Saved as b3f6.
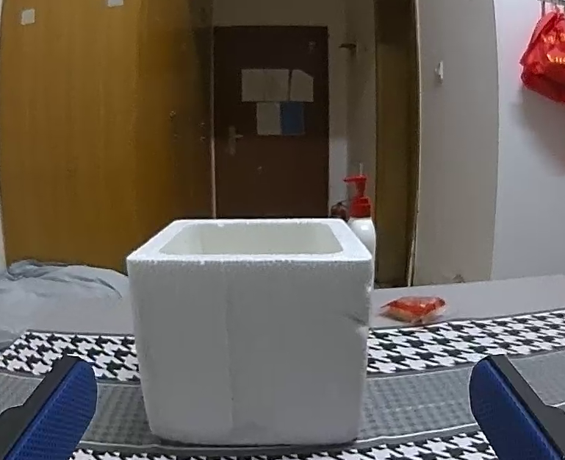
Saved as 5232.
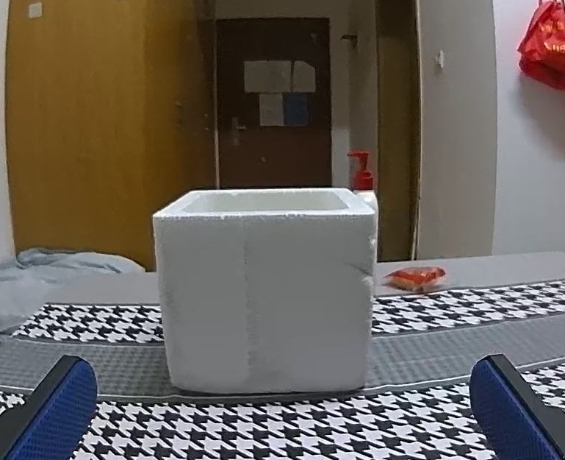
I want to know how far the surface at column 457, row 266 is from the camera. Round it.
Relative to the camera, the surface at column 457, row 266 sits at a depth of 74 cm.
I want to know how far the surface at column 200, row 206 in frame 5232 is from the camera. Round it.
From the lens, the surface at column 200, row 206 in frame 5232 is about 46 cm away.
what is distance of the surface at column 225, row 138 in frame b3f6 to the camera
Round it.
The surface at column 225, row 138 in frame b3f6 sits 401 cm from the camera.
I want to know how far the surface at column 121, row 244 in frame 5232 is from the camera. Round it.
The scene depth at the surface at column 121, row 244 in frame 5232 is 162 cm.
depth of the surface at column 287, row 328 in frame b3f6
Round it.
The depth of the surface at column 287, row 328 in frame b3f6 is 32 cm.
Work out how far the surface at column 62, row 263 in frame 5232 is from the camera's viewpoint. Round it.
Relative to the camera, the surface at column 62, row 263 in frame 5232 sits at a depth of 152 cm.
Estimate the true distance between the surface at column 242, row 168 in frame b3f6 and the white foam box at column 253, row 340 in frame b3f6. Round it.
Between the surface at column 242, row 168 in frame b3f6 and the white foam box at column 253, row 340 in frame b3f6, the distance is 381 cm.
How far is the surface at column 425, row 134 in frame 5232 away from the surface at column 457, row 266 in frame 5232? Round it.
The distance from the surface at column 425, row 134 in frame 5232 to the surface at column 457, row 266 in frame 5232 is 166 cm.
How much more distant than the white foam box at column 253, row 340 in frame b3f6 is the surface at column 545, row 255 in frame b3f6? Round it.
With the white foam box at column 253, row 340 in frame b3f6 set to zero depth, the surface at column 545, row 255 in frame b3f6 sits at 122 cm.
